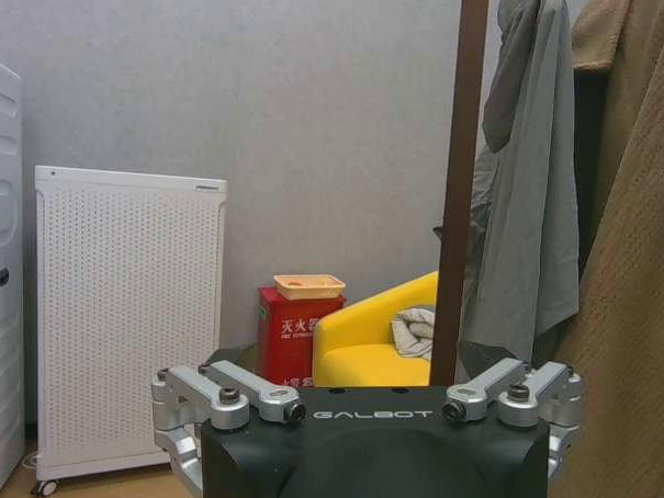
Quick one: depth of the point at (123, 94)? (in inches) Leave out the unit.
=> 54.3
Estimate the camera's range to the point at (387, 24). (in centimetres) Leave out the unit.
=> 170.9
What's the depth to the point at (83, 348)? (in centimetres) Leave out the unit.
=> 111.3
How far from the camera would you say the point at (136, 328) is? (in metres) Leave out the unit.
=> 1.160
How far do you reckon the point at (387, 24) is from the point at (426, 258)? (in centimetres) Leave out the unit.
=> 97.4
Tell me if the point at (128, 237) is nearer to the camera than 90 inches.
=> Yes.
